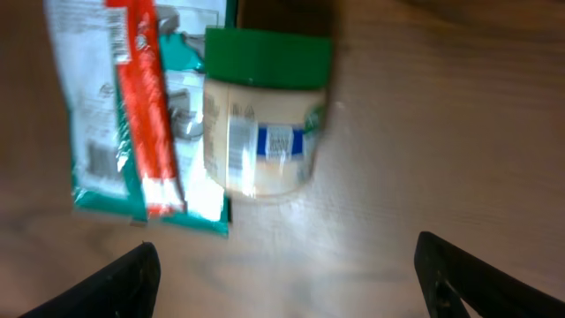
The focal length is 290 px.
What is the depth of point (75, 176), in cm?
24.0
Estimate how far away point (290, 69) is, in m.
0.13
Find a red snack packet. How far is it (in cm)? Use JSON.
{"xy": [132, 18], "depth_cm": 17.6}
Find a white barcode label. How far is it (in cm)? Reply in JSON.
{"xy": [242, 127], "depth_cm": 13.5}
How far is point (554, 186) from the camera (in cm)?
18.1
